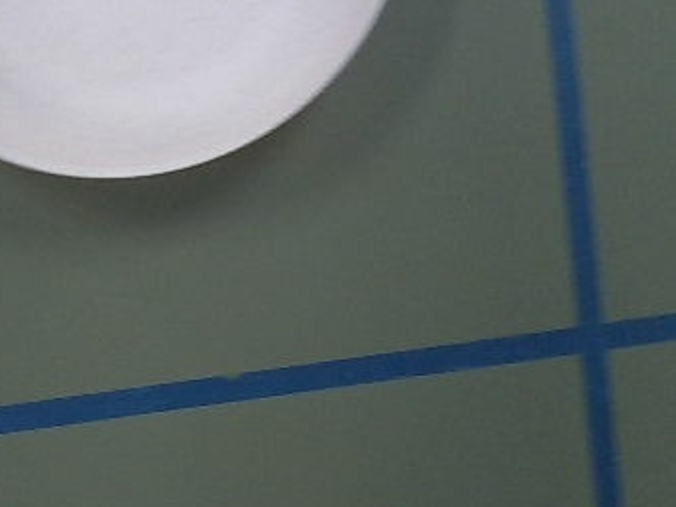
> Work out how far the point at (523, 487) is from the camera's viewpoint. I need it in mm.
356 millimeters
> Work out how far the point at (584, 310) is from the camera's viewpoint. I need it in mm.
364 millimeters
> Work out how far the point at (138, 81) is from the camera's viewpoint. I need it in mm.
340 millimeters
> Work out how far the point at (5, 376) is from the camera's viewpoint. I need it in mm.
331 millimeters
